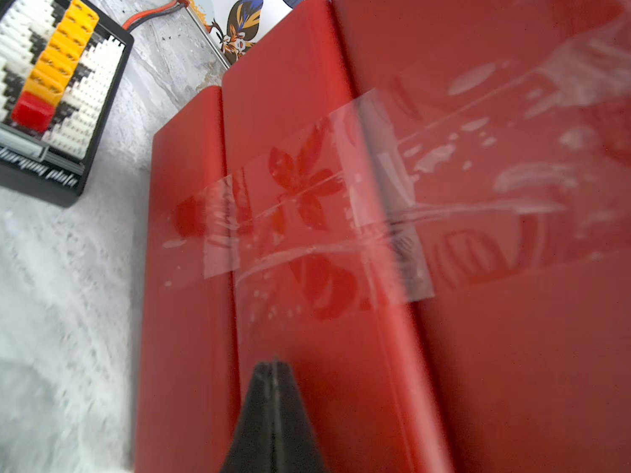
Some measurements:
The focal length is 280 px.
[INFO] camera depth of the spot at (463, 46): 10 centimeters
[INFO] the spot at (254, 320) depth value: 12 centimeters
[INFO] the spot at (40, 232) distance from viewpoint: 13 centimeters
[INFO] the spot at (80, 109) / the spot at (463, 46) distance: 20 centimeters
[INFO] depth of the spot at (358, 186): 11 centimeters
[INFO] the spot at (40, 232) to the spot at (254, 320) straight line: 12 centimeters
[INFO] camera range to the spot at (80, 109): 15 centimeters
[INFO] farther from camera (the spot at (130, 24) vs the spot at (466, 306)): The spot at (130, 24)
